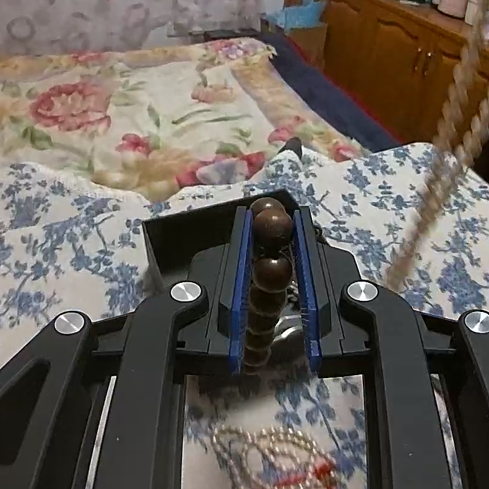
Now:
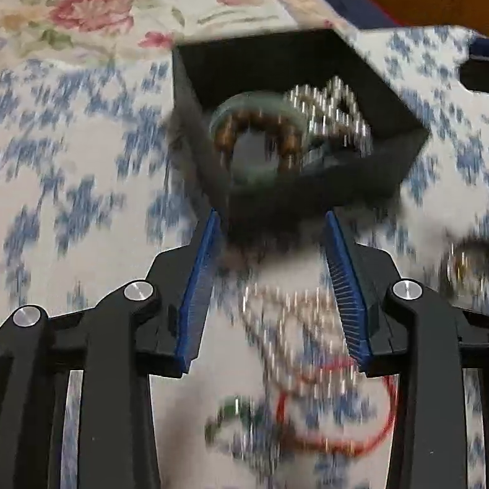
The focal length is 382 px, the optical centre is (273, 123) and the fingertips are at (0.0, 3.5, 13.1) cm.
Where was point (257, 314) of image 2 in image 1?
[225, 445]
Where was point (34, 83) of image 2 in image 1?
[22, 226]
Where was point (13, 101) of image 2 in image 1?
[5, 249]
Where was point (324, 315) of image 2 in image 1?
[278, 445]
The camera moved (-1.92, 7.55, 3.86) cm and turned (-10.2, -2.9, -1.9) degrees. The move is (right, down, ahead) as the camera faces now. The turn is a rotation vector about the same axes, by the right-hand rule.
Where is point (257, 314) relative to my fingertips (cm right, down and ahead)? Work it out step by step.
Same point in image 1: (225, 445)
Lens distortion: too large to triangulate
Depth by eye ≈ 18.0 cm
Right of the camera ≈ -0.8 cm
Down from the camera ≈ 9.9 cm
Offset = (right, down, depth) - fingertips = (-0.8, 9.9, 18.0) - (0.0, 3.5, 13.1) = (-0.8, 6.4, 4.9) cm
Between the fingers? no
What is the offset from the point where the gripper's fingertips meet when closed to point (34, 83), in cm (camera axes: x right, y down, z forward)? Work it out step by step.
Same point in image 1: (22, 226)
Lens distortion: too large to triangulate
Depth by eye ≈ 28.3 cm
Right of the camera ≈ -20.8 cm
Down from the camera ≈ -3.5 cm
Offset = (right, down, depth) - fingertips = (-20.8, -3.5, 28.3) - (0.0, 3.5, 13.1) = (-20.8, -7.0, 15.2) cm
Between the fingers? no
